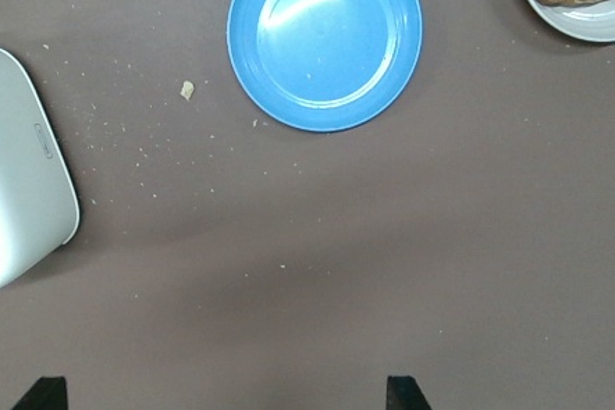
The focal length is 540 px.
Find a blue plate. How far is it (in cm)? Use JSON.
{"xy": [324, 18], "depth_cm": 56.1}
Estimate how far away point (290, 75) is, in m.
0.57
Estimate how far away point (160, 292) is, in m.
0.64
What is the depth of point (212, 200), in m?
0.61
